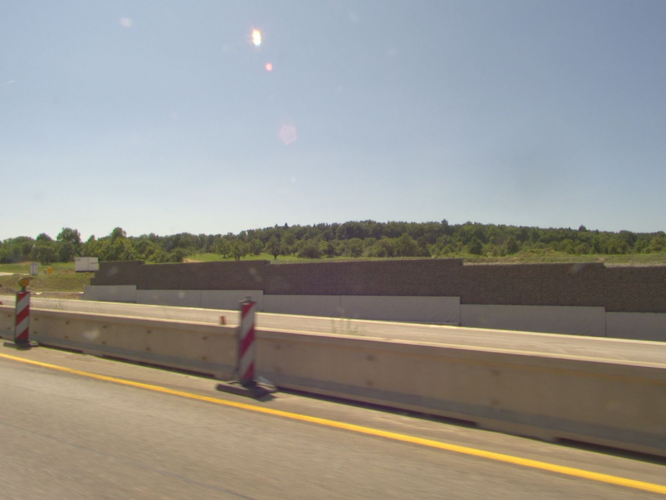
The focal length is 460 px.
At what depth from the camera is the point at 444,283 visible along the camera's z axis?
38.3 m

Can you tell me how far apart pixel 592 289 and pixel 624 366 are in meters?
16.7

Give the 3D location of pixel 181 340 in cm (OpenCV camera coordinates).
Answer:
(-256, 147, 772)

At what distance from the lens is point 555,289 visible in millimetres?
34124

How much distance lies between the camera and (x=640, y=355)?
2162cm

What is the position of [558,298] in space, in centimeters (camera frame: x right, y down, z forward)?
(1642, 341, 3399)

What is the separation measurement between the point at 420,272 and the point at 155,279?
33545 millimetres

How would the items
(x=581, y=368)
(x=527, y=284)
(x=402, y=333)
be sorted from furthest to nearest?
(x=527, y=284) → (x=402, y=333) → (x=581, y=368)

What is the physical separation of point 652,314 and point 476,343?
50.7 ft

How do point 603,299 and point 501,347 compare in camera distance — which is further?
point 603,299

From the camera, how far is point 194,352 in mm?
7504

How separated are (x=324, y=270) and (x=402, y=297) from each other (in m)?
8.22

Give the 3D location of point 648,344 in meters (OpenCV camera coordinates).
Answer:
(18.28, 5.27, 27.11)

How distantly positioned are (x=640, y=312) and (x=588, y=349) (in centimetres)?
1148

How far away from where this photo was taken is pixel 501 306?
3567cm

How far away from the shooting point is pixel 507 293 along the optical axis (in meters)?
35.8

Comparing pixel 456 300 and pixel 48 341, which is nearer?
pixel 48 341

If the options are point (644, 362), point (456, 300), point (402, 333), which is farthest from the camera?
point (456, 300)

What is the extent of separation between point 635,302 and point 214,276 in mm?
38819

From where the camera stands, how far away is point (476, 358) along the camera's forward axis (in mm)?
18483

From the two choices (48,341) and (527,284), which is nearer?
(48,341)

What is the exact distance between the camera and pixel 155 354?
317 inches

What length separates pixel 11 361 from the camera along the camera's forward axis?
27.2 feet
